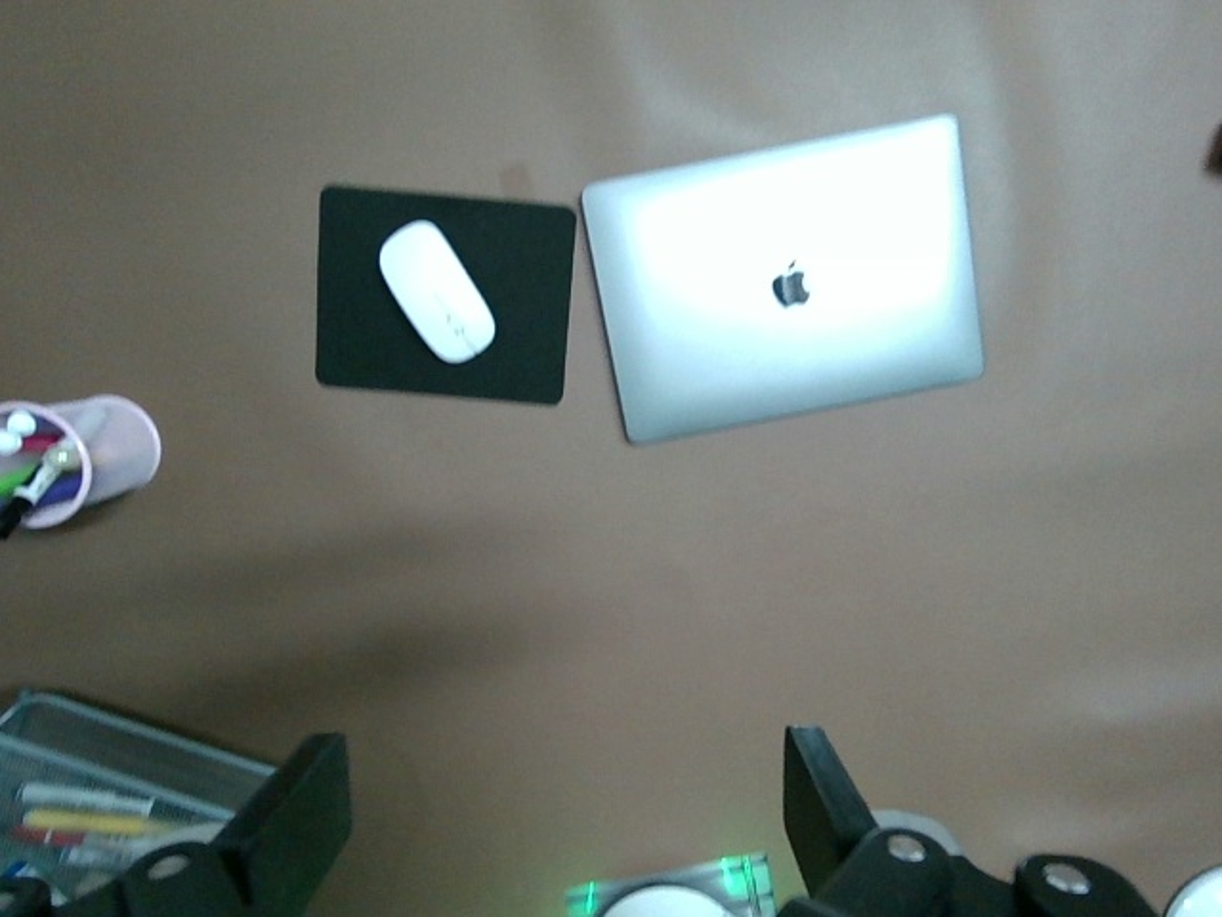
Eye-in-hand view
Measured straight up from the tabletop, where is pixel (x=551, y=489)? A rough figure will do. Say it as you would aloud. Zero millimetres
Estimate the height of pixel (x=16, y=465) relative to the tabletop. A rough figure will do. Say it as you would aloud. Ninety-four millimetres
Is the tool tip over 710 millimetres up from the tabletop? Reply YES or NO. NO
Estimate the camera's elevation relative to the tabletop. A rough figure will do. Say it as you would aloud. Six hundred twenty-two millimetres
